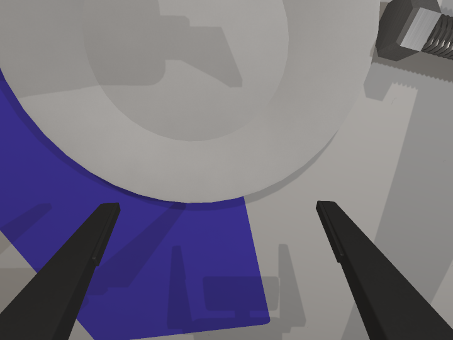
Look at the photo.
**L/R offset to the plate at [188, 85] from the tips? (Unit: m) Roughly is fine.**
left: 0.02 m

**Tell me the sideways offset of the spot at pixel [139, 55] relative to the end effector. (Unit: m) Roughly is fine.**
left: 0.05 m

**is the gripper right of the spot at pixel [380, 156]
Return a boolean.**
false

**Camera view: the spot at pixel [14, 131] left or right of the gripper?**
left

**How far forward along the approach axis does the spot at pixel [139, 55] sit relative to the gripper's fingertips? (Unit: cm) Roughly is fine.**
9 cm

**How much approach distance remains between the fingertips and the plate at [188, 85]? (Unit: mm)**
92 mm

